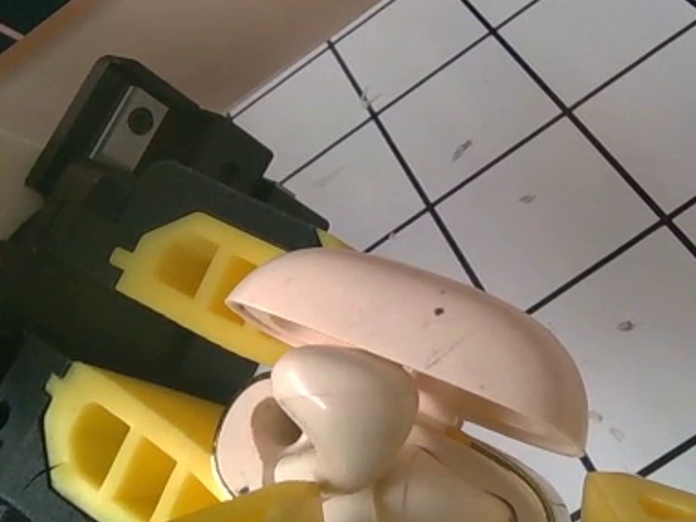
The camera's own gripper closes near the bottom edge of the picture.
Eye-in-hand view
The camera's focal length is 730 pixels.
**Approach-axis distance from fingertips to the small pink plastic charging case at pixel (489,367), please.**
6 mm

**If I wanted my jaws lined up with the small pink plastic charging case, how far would I slide sideways?**
5 mm right

